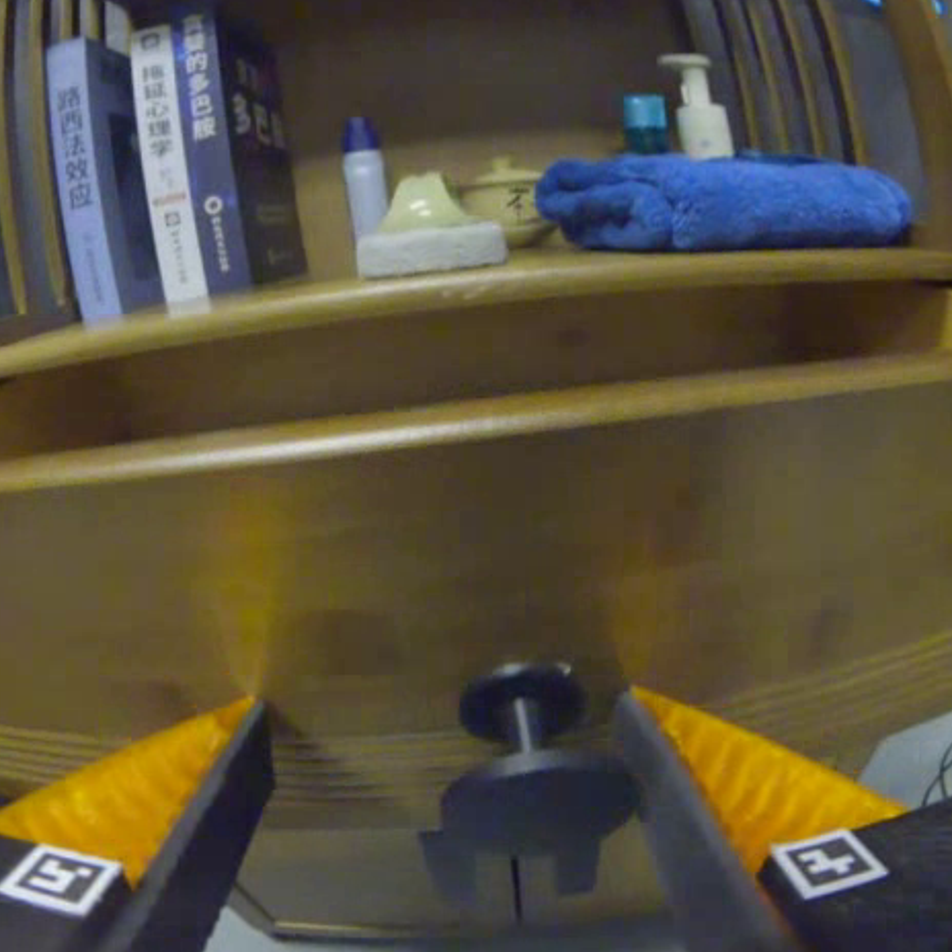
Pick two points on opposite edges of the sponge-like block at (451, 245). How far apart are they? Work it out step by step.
Real size ≈ 7.1 cm
Edge pixels: (357, 256), (506, 240)
Size in pixels = sqrt((506 - 357)^2 + (256 - 240)^2) = 150 px
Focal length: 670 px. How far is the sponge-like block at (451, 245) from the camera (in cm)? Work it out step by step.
Depth = focal length * real size / size in pixels = 670 * 7.1 / 150 = 31.7 cm
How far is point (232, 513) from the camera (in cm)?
12.5
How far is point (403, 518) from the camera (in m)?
0.125
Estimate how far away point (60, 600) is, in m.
0.133
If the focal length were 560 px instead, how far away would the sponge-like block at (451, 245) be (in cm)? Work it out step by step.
Depth = focal length * real size / size in pixels = 560 * 7.1 / 150 = 26.5 cm
